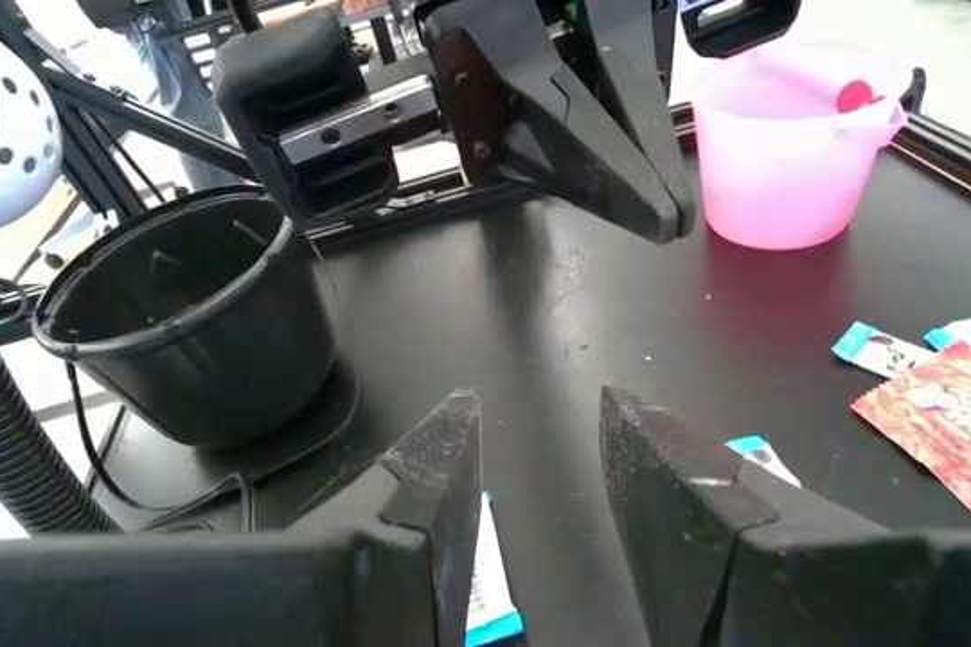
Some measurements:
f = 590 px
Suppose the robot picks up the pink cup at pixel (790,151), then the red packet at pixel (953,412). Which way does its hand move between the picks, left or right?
right
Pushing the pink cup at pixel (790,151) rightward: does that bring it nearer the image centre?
no
